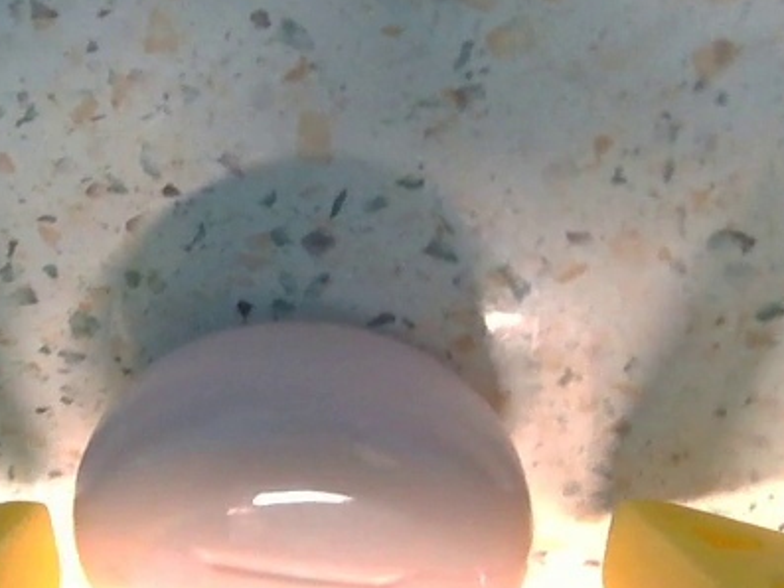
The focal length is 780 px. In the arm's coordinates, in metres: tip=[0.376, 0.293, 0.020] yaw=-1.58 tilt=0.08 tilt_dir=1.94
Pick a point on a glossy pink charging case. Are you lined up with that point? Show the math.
Glossy pink charging case: at (303, 496)
Where the gripper would land: (330, 541)
Gap right in the picture ≈ -0.002 m
Gap up in the picture ≈ 0.019 m
Picture right, in the arm's axes = (cos(yaw), sin(yaw)) = (cos(-1.58), sin(-1.58)) = (-0.009, -1.000)
Picture up, in the arm's axes = (-sin(yaw), cos(yaw)) = (1.000, -0.009)
Move = gap right · picture right + gap up · picture up = -0.002 · (-0.009, -1.000) + 0.019 · (1.000, -0.009) = (0.019, 0.002) m
New position = tip + move = (0.376, 0.293) + (0.019, 0.002) = (0.395, 0.295) m
Distance to move = √(0.019² + 0.002²) = 0.019 m
Lined up (within 0.02 m)? 0.019 < 0.02, so yes
